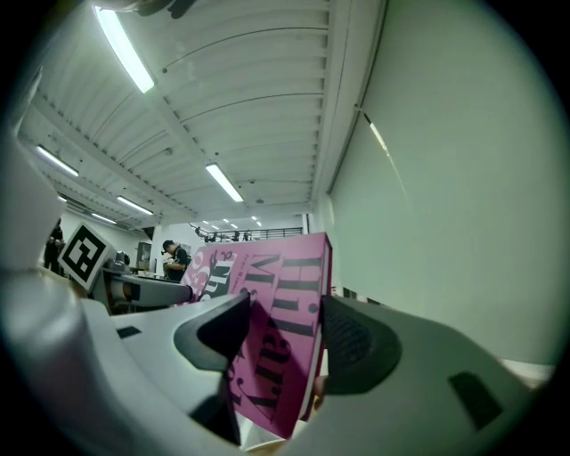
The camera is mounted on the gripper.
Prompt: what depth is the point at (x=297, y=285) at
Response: Around 0.10 m.

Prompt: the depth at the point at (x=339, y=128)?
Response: The point at (x=339, y=128) sits about 1.34 m away.

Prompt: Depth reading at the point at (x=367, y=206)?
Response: About 1.24 m from the camera.

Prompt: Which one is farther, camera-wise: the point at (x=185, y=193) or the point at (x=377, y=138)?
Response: The point at (x=185, y=193) is deeper.

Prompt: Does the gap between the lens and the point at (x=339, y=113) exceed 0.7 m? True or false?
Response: true

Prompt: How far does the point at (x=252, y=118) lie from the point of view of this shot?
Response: Somewhere near 1.42 m.

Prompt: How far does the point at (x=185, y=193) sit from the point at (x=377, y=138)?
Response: roughly 3.96 m

